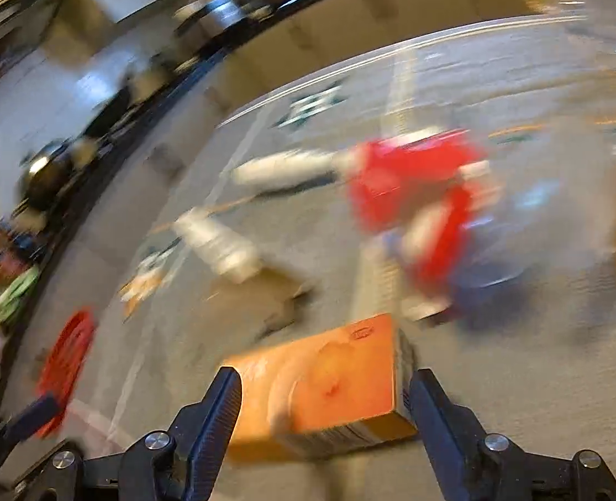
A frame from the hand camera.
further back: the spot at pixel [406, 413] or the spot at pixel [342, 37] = spot at pixel [342, 37]
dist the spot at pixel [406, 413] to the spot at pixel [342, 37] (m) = 1.517
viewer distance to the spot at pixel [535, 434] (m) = 0.092
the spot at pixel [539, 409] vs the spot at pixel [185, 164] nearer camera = spot at pixel [539, 409]
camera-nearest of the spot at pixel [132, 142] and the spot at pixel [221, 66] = spot at pixel [132, 142]
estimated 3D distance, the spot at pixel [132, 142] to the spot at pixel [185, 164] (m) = 0.231
